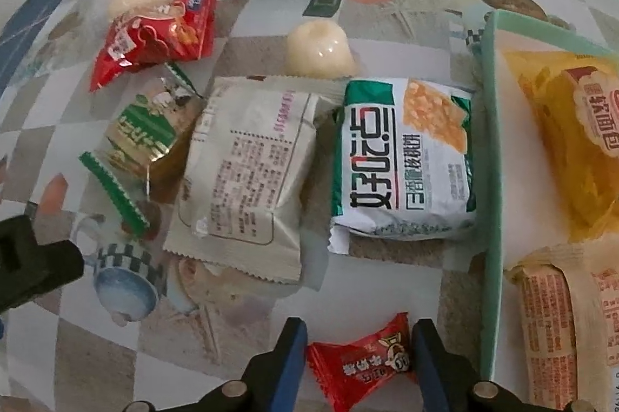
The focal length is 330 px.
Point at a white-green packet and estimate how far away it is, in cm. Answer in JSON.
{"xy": [404, 160], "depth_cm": 11.7}
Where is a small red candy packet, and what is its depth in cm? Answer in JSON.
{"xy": [361, 366], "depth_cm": 11.2}
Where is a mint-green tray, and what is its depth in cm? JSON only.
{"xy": [490, 182], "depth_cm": 11.8}
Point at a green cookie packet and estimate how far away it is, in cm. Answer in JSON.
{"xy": [145, 134], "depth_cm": 12.7}
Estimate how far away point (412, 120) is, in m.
0.119
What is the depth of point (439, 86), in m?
0.126
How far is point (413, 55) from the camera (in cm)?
15.9
